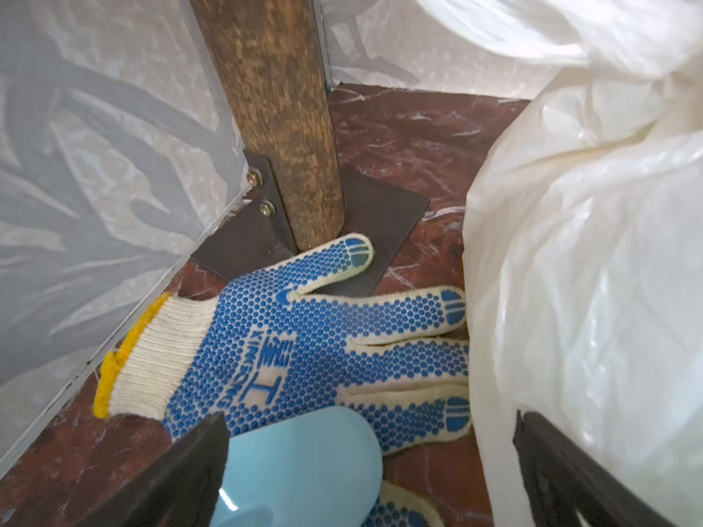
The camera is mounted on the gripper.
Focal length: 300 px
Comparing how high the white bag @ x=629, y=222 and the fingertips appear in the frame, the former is higher.
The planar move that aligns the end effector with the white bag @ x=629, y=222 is 7cm right and 6cm up.
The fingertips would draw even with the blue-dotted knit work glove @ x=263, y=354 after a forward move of 8cm.
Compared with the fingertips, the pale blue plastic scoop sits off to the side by 3cm left.
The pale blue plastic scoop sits 13cm from the camera.
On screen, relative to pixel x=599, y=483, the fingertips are higher.
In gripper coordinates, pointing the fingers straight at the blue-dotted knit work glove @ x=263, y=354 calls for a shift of 7cm left and 4cm down.
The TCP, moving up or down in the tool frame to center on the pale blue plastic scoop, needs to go 5cm down.
